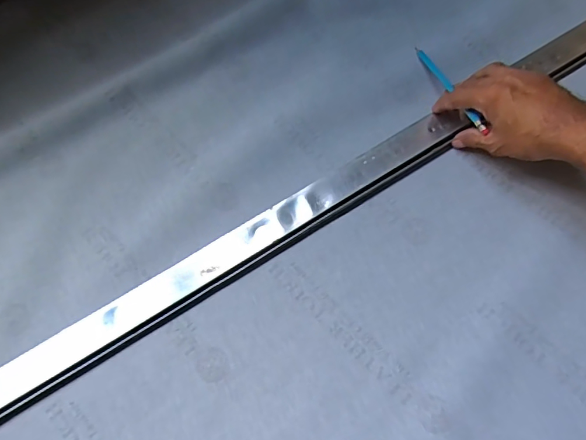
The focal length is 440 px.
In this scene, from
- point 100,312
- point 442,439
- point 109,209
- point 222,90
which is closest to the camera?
point 442,439

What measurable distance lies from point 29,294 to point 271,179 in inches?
11.44

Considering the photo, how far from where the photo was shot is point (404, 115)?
1.717 feet

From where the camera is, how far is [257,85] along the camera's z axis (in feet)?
1.84

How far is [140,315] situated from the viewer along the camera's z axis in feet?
1.47

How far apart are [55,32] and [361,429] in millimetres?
635

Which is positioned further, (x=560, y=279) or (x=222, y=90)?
(x=222, y=90)

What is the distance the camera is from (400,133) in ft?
1.68

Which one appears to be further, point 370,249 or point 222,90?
point 222,90

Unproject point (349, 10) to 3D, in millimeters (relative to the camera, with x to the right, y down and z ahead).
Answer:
(78, -285, 594)

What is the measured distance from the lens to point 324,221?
1.580 ft

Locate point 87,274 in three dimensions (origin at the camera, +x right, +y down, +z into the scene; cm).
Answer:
(-22.3, 5.9, 47.7)

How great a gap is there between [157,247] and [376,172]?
0.26 m

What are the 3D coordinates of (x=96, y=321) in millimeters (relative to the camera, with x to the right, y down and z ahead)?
(-201, 104, 446)

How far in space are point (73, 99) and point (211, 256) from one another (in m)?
0.28

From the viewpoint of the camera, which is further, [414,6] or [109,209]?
[414,6]

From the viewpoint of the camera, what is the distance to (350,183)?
19.26 inches

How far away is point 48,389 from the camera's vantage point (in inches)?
17.19

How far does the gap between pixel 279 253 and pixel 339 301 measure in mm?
83

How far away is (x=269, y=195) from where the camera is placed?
1.661 feet

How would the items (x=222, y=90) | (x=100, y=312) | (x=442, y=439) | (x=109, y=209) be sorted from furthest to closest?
(x=222, y=90) > (x=109, y=209) > (x=100, y=312) > (x=442, y=439)

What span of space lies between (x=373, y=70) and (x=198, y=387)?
1.391 feet

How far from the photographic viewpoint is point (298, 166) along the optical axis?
0.52 m
